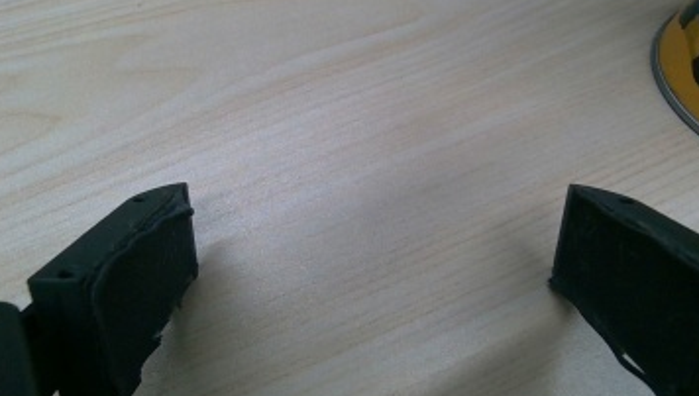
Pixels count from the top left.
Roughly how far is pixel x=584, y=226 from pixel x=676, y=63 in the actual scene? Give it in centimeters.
I'd say 8.3 cm.
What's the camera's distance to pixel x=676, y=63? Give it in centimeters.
Depth: 12.6 cm.
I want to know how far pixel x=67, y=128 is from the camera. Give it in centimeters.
That's 12.0 cm.
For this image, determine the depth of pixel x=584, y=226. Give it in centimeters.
I'd estimate 8.1 cm.
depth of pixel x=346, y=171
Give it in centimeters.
Roughly 11.6 cm from the viewpoint.
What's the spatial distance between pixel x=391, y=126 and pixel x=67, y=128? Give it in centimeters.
Just about 9.3 cm.
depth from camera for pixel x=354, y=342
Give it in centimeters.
9.7 cm from the camera.
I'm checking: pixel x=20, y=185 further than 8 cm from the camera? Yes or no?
yes
